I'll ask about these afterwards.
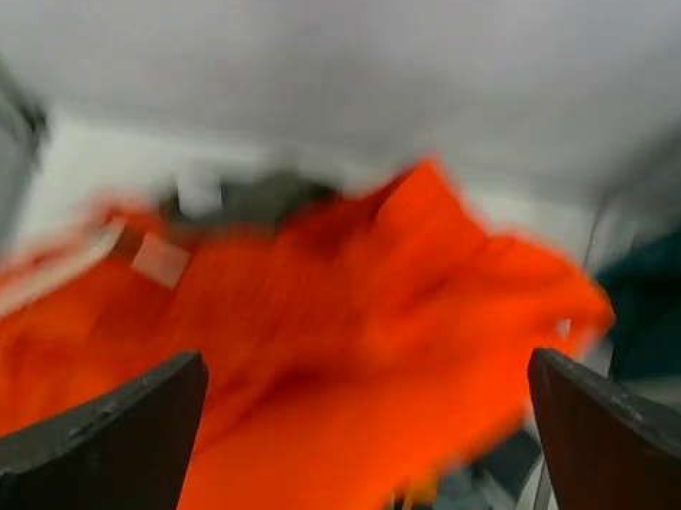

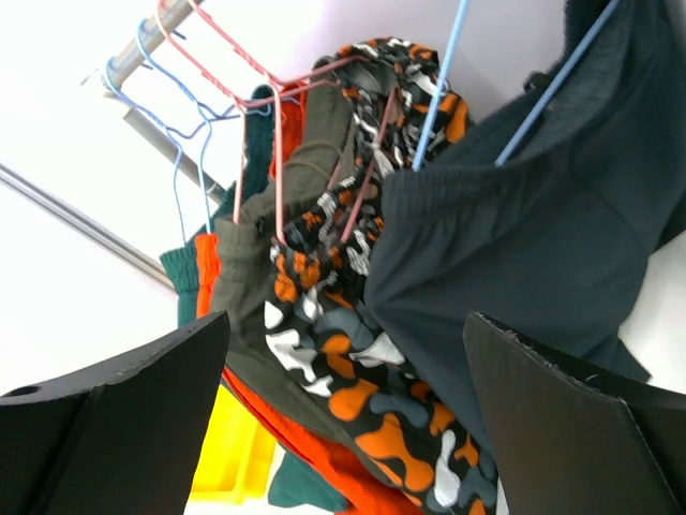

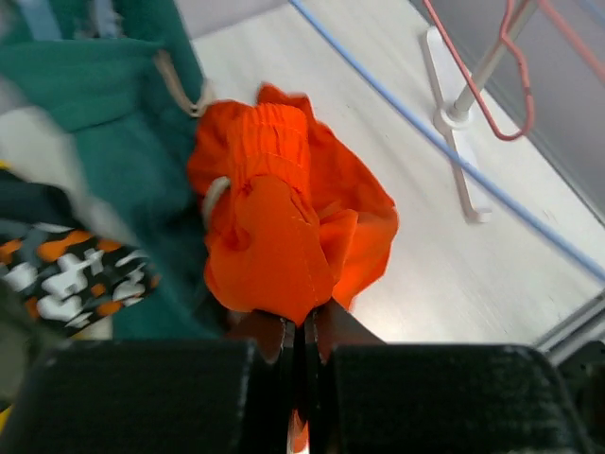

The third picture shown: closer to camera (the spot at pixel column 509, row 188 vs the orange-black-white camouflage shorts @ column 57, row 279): the orange-black-white camouflage shorts @ column 57, row 279
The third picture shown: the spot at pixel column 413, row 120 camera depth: 0.619 m
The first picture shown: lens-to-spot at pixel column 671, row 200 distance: 0.489 m
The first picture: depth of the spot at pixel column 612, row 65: 0.355 m
